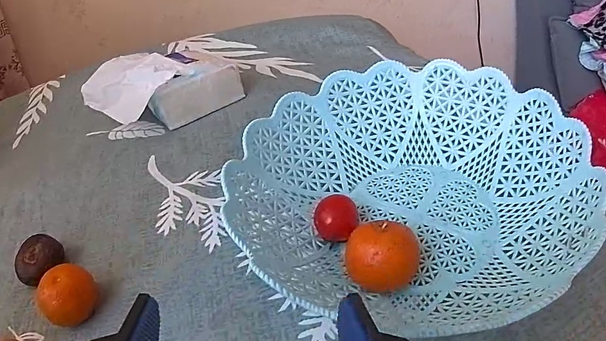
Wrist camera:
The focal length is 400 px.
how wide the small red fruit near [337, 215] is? 25 mm
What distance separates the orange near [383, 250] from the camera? 180 mm
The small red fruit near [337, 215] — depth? 217 mm
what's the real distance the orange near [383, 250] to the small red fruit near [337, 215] 42 mm
